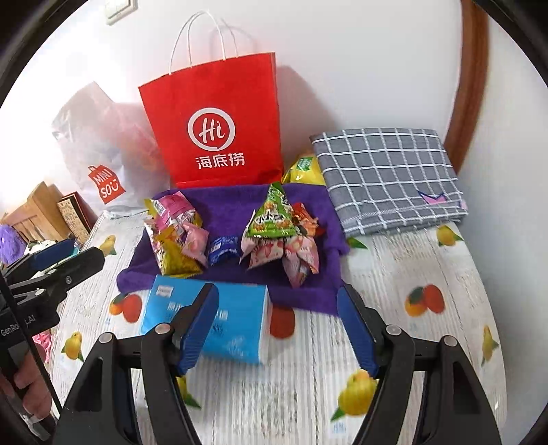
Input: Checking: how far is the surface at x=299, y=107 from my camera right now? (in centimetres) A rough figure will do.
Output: That's 39 cm.
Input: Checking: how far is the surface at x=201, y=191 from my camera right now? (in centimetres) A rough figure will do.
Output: That's 40 cm.
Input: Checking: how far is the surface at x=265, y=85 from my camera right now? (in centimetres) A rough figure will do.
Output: That's 26 cm.
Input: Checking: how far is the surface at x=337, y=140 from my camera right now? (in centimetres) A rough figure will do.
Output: That's 39 cm.
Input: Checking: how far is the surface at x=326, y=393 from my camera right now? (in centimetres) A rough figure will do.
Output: That's 20 cm.
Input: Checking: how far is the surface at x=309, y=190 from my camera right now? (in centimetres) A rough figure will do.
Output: That's 38 cm.
